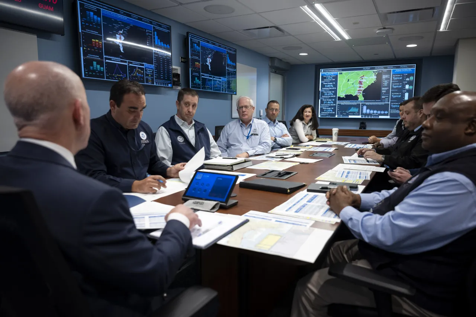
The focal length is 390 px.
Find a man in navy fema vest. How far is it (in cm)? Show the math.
Position in the image: (125, 144)
Edge pixels: (115, 84), (132, 191)
Apparent size = √((132 - 115)² + (191 - 84)²) = 108 px
True size ≈ 60.6 cm
Distance from the camera = focal length · true size / apparent size = 390 · 60.6 / 108 = 218.8 cm
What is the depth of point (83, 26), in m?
3.201
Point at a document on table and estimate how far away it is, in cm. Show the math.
Position in the image: (279, 239)
Edge pixels: (218, 241), (325, 243)
Apparent size = √((325 - 218)² + (243 - 241)²) = 107 px
True size ≈ 37.4 cm
Distance from the camera = focal length · true size / apparent size = 390 · 37.4 / 107 = 136.3 cm
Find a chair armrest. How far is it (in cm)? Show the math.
Position in the image: (370, 279)
Edge pixels: (330, 267), (414, 293)
Apparent size = √((414 - 330)² + (293 - 267)²) = 88 px
True size ≈ 28.5 cm
Distance from the camera = focal length · true size / apparent size = 390 · 28.5 / 88 = 126.3 cm
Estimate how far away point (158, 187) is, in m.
1.948
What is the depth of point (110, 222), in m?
1.046
